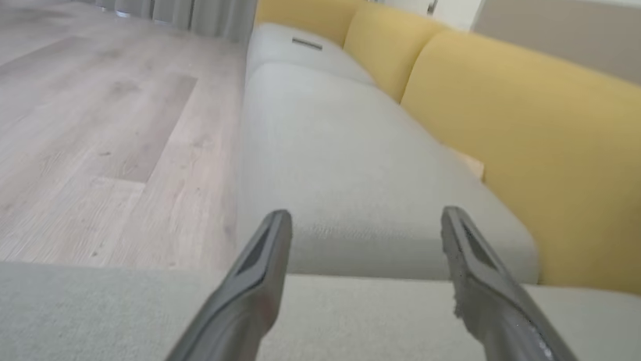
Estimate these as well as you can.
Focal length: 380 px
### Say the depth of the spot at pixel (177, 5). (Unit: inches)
about 130.2 inches

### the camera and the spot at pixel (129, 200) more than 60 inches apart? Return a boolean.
false

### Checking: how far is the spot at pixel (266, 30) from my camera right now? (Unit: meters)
about 2.253 meters

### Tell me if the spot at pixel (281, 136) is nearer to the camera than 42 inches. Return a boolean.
true

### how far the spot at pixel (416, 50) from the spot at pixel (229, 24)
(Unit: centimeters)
about 232.6 centimeters

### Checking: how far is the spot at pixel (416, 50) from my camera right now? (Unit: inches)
about 63.2 inches

